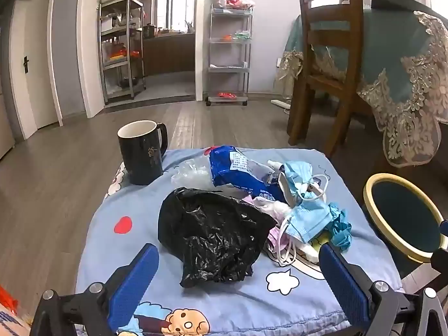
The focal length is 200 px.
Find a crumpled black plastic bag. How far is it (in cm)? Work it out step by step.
Position in the image: (209, 235)
Edges: (196, 285), (224, 195)
Size in pixels = √((224 − 196)² + (285 − 195)²) = 94 px
Physical size ≈ 10.9 cm
Depth = focal length × physical size / size in pixels = 200 × 10.9 / 94 = 23.2 cm
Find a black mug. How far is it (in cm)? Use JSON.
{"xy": [143, 154], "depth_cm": 33.5}
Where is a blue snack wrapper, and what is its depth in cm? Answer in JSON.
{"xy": [238, 174], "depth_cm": 29.4}
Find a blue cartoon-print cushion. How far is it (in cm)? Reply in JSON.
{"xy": [183, 303], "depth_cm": 20.8}
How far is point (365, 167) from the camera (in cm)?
94.5
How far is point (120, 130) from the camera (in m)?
0.323
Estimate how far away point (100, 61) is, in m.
1.394
